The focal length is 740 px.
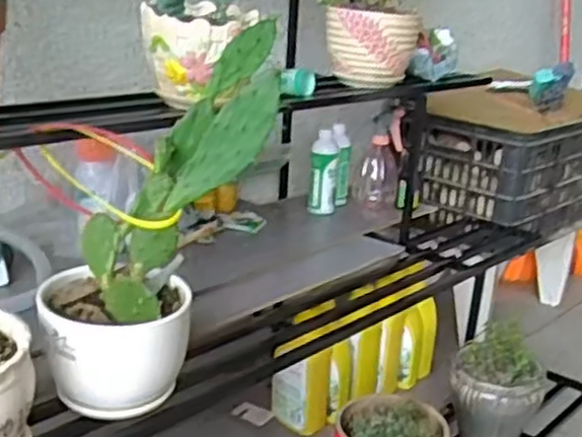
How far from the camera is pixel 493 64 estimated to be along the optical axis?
1780mm

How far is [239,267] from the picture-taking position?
4.379 feet

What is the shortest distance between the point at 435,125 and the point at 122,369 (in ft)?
3.118

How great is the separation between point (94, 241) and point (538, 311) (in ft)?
4.235

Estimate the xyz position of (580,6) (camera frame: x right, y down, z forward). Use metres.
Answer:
(0.785, -0.570, 2.045)

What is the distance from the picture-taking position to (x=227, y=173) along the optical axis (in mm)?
650

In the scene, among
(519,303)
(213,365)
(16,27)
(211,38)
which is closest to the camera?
(211,38)

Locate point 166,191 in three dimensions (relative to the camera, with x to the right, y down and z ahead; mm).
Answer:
(-108, -23, 653)

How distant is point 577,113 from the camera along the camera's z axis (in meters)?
1.592

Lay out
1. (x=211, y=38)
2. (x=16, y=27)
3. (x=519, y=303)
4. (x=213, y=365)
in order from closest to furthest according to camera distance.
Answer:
(x=211, y=38), (x=16, y=27), (x=213, y=365), (x=519, y=303)

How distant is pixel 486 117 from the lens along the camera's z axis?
58.19 inches

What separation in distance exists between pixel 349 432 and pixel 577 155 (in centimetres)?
89.6

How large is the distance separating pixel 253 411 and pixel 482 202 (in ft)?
1.990

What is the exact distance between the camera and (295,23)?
4.185 feet

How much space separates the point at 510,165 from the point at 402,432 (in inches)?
26.41

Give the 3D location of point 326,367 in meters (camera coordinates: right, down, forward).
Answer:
(0.052, 0.215, 1.056)

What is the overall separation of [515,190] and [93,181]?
0.764m

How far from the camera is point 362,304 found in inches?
44.56

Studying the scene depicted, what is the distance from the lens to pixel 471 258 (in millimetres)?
1358

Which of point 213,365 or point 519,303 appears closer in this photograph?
point 213,365

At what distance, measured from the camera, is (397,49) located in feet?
3.463

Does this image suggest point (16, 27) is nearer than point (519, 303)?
Yes
